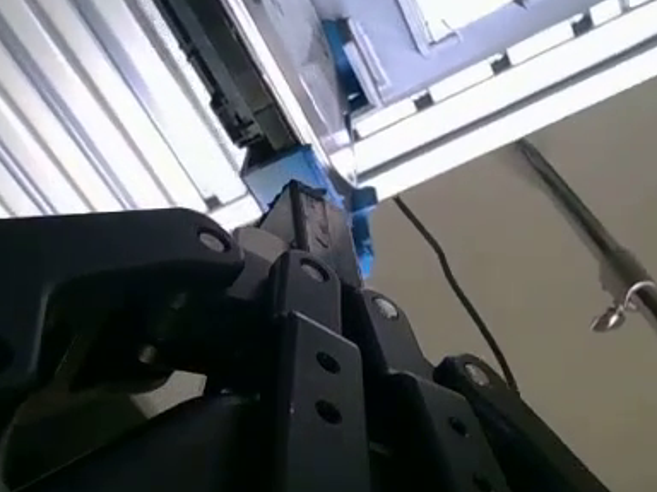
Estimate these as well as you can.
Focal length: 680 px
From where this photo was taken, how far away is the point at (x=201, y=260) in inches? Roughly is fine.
4 inches
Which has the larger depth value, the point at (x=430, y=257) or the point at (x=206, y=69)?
The point at (x=430, y=257)
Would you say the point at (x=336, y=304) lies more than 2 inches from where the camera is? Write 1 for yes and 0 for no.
1
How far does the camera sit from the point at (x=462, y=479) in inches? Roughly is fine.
3 inches
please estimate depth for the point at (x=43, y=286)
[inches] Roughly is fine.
3 inches
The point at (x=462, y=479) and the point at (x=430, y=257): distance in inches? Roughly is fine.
51 inches
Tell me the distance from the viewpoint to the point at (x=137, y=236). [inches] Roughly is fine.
4 inches
